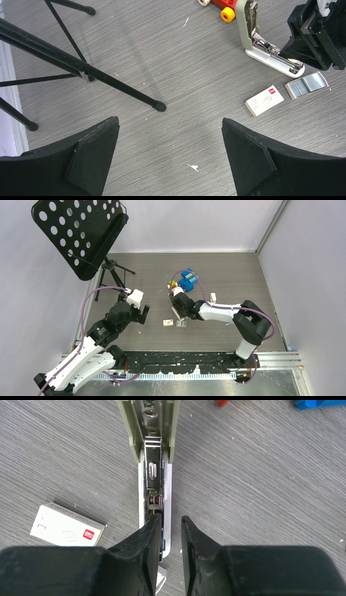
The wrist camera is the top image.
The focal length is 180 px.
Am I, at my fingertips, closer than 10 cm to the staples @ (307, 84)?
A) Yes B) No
B) No
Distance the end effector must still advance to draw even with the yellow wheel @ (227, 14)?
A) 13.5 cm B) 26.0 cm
B) 26.0 cm
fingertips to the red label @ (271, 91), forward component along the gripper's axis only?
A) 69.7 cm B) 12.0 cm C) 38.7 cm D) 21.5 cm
B) 12.0 cm
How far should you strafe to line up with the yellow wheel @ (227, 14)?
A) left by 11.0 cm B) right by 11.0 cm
B) right by 11.0 cm
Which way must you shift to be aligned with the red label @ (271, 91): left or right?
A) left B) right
B) right
